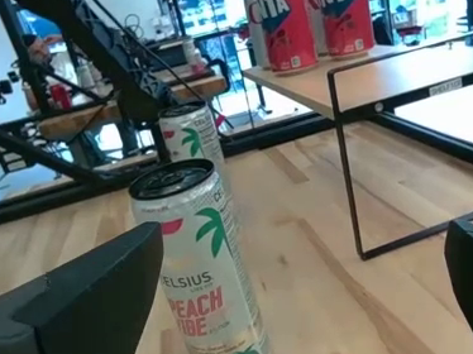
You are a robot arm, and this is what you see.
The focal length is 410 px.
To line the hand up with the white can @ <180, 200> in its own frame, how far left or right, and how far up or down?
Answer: Left 59 mm, down 35 mm
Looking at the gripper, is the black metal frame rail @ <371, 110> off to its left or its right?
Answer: Right
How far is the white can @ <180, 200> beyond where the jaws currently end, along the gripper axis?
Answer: 103 mm
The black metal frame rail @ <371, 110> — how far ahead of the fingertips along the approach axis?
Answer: 233 mm
